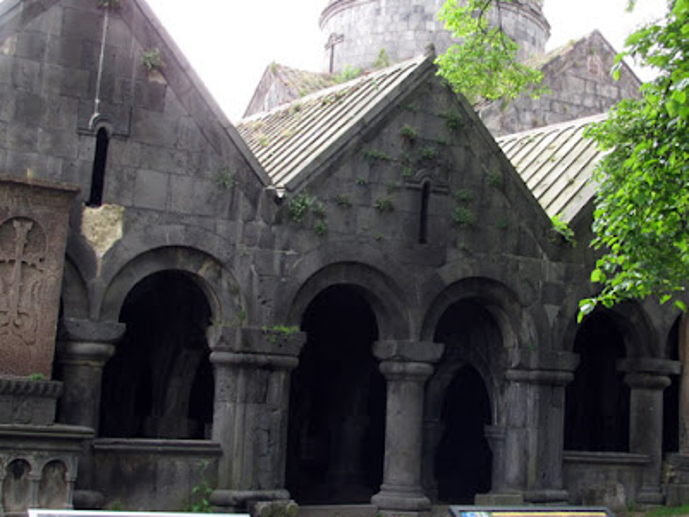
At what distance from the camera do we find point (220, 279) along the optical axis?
1365cm

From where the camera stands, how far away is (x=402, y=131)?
48.4 ft

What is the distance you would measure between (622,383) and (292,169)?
6.87 meters

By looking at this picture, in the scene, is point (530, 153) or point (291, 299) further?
point (530, 153)

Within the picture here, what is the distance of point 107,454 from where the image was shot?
12834 mm

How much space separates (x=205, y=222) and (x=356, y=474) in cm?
635

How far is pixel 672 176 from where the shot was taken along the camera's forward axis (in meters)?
9.78

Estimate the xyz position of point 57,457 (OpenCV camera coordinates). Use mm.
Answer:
(-2951, 2047, 11778)

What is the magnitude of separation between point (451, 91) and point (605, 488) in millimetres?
6088

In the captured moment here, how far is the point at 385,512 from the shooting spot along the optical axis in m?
14.4

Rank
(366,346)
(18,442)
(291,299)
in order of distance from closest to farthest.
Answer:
(18,442) → (291,299) → (366,346)

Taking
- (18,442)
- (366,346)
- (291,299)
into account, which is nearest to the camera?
(18,442)

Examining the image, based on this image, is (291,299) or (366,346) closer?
(291,299)

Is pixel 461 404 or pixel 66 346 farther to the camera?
pixel 461 404

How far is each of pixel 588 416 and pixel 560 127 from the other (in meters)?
4.88

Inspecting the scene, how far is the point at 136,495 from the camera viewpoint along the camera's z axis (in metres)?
12.9

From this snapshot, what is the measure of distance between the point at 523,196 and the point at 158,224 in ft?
17.2

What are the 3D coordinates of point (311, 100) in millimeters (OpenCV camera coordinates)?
(-507, -2455, 17441)

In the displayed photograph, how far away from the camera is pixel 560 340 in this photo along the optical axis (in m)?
15.7

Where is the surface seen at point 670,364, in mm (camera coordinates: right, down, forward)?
(4831, 1575, 16669)

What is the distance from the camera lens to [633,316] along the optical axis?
16588mm

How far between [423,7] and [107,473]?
15.2m

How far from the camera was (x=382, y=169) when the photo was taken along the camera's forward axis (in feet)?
48.0
